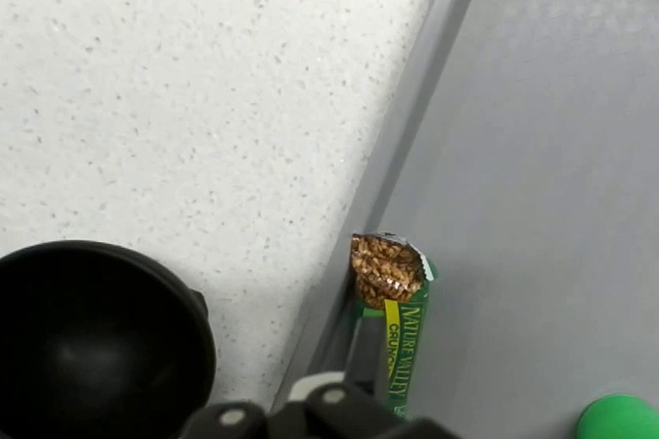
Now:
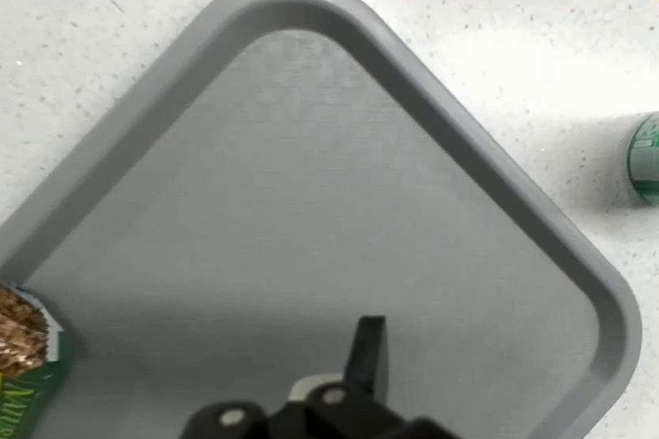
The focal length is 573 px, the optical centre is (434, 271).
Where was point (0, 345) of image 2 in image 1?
[390, 281]
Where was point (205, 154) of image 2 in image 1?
[475, 80]
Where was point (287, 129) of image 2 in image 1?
[533, 32]
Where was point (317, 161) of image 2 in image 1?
[564, 52]
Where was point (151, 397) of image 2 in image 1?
[487, 294]
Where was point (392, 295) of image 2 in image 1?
[655, 148]
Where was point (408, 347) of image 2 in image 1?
out of view
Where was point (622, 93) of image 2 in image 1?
out of view
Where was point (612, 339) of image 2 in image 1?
out of view
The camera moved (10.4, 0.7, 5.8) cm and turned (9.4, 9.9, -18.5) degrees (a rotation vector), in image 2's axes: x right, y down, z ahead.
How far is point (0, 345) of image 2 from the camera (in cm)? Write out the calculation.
In image 1: (390, 281)
Lens distortion: small
Without the rotation = (390, 281) rotated by (-9.4, -9.9, 18.5) degrees = (272, 345)
Parallax in x = 272 - 0 = 272 px
Pixels from centre = 272 - 434 = -162 px
Depth = (focal length * move right - pixels from centre * move ahead) / parallax = (573 * 10.4 - (-162) * 5.8) / 272 = (5959.2 - (-939.6)) / 272 = 6898.8 / 272 = 25.4 cm
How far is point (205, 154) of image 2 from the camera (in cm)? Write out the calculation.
In image 1: (475, 80)
Lens distortion: small
Without the rotation = (475, 80) rotated by (-9.4, -9.9, 18.5) degrees = (419, 185)
Parallax in x = 419 - 205 = 214 px
Pixels from centre = 419 - 434 = -15 px
Depth = (focal length * move right - pixels from centre * move ahead) / parallax = (573 * 10.4 - (-15) * 5.8) / 214 = (5959.2 - (-87)) / 214 = 6046.2 / 214 = 28.3 cm
